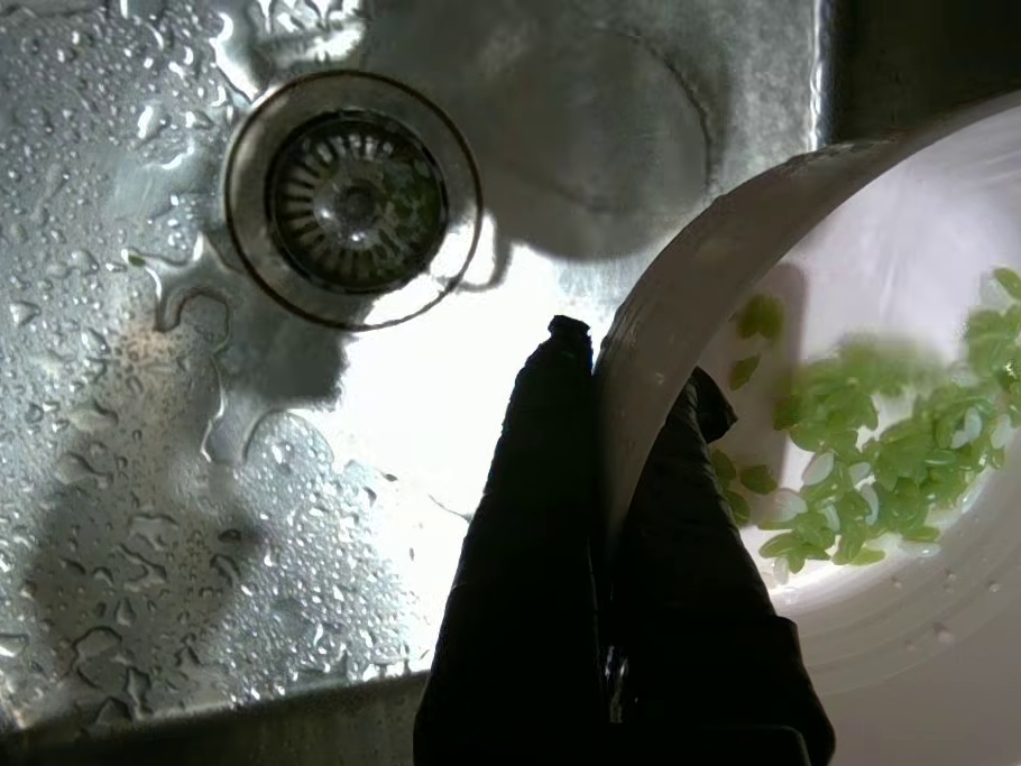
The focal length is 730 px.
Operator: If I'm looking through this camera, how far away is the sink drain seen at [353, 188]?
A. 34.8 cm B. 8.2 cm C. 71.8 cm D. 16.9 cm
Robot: A
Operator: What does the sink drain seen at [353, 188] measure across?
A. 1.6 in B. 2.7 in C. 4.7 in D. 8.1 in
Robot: C
